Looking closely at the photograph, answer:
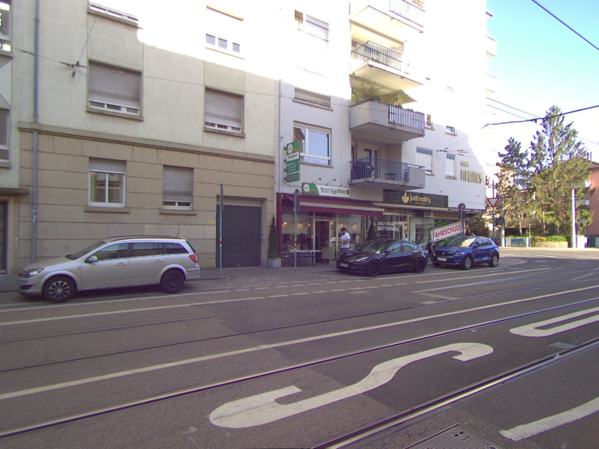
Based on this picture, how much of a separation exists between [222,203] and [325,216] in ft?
29.0

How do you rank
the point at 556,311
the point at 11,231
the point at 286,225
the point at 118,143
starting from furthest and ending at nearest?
1. the point at 286,225
2. the point at 118,143
3. the point at 11,231
4. the point at 556,311

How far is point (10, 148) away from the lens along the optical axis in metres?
11.2

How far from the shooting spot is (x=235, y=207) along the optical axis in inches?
628

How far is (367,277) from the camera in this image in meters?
13.3

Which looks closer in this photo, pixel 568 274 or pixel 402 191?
pixel 568 274

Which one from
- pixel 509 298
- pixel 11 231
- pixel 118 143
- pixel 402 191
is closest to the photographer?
pixel 509 298

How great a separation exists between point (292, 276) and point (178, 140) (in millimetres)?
6666

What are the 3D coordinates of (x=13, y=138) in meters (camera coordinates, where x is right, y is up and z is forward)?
(-8.90, 2.58, 11.25)

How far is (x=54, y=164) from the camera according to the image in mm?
11830

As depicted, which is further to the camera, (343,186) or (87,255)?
(343,186)

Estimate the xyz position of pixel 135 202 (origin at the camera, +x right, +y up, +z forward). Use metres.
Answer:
(-5.96, 0.78, 13.24)

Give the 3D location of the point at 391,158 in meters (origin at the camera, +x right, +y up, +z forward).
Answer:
(5.44, 3.79, 22.12)

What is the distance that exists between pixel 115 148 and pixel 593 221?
70307mm

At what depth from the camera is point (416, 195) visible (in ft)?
73.8

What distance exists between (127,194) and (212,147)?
3714 millimetres

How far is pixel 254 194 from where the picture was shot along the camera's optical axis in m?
16.1

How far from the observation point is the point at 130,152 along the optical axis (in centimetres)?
1318

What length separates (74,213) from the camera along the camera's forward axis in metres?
12.2

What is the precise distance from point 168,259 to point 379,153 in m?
15.6

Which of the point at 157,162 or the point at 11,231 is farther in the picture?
the point at 157,162

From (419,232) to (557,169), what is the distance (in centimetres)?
5257

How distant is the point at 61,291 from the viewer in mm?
8865
